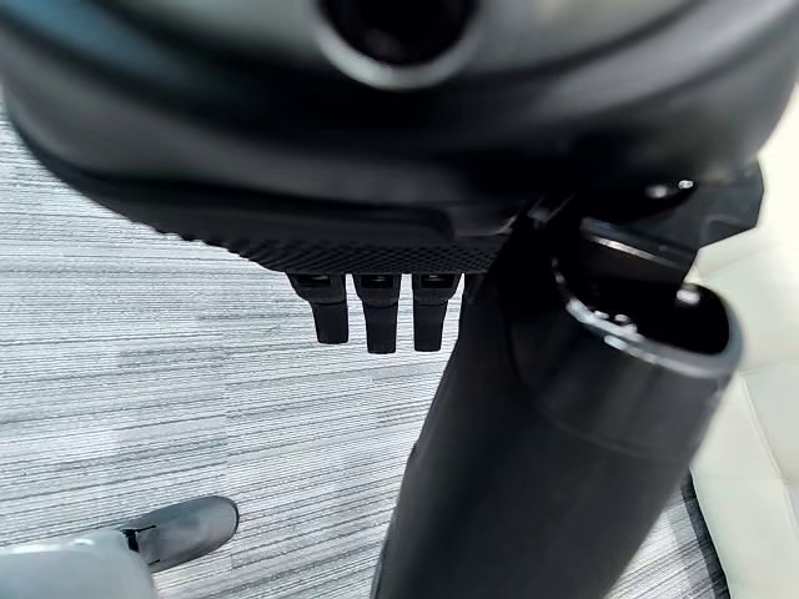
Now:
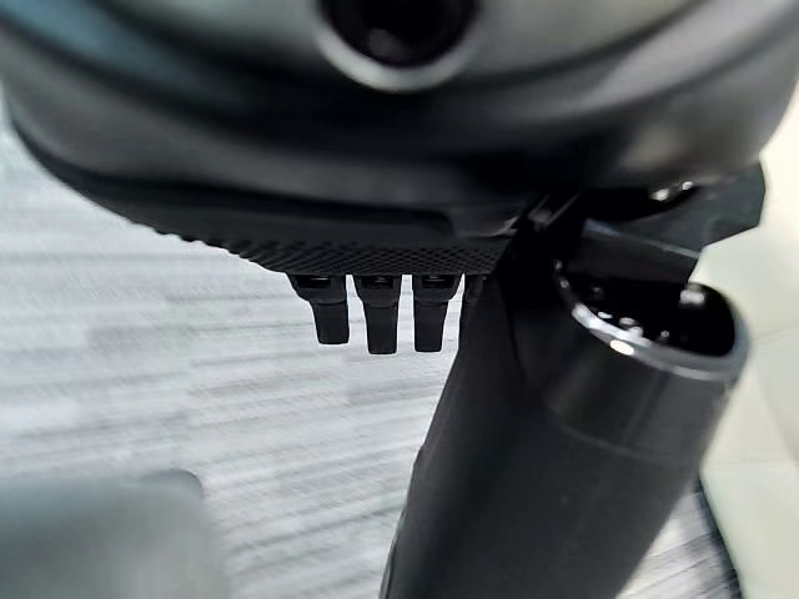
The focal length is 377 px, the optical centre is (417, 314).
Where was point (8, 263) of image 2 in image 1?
[27, 280]
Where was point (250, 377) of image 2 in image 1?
[285, 400]
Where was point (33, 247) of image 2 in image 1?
[53, 263]
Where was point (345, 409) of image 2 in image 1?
[376, 431]
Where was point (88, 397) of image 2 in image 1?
[122, 424]
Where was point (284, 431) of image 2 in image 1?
[319, 454]
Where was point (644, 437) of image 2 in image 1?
on the gripper
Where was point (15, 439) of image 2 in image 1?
[48, 472]
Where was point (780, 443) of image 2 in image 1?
[772, 461]
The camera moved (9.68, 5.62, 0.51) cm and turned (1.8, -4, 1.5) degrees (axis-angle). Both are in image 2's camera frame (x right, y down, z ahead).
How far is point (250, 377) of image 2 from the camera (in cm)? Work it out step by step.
Match in image 1: (285, 400)
Lens distortion: small
Without the rotation = (285, 400) rotated by (-1.8, 4, -1.5) degrees = (315, 414)
Parallax in x = 315 - 250 = 65 px
Pixels from centre = 315 - 417 = -102 px
Depth = (focal length * move right - pixels from centre * move ahead) / parallax = (377 * 9.68 - (-102) * 0.51) / 65 = (3649.36 - (-52.02)) / 65 = 3701.38 / 65 = 56.9 cm
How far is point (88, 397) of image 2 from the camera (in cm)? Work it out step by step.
Match in image 1: (122, 424)
Lens distortion: small
Without the rotation = (122, 424) rotated by (-1.8, 4, -1.5) degrees = (163, 438)
Parallax in x = 163 - 88 = 75 px
Pixels from centre = 163 - 417 = -254 px
Depth = (focal length * move right - pixels from centre * move ahead) / parallax = (377 * 9.68 - (-254) * 0.51) / 75 = (3649.36 - (-129.54)) / 75 = 3778.9 / 75 = 50.4 cm
